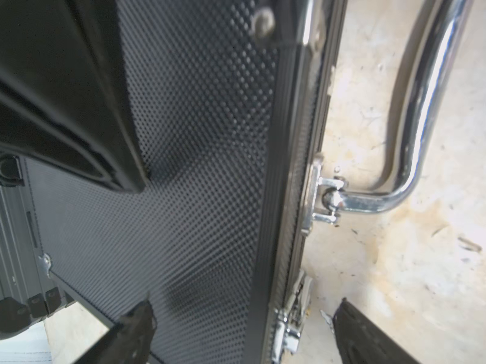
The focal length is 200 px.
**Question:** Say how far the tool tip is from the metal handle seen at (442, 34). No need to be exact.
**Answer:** 131 millimeters from the fingertips.

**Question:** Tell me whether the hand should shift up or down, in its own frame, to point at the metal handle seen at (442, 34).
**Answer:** You'd move up.

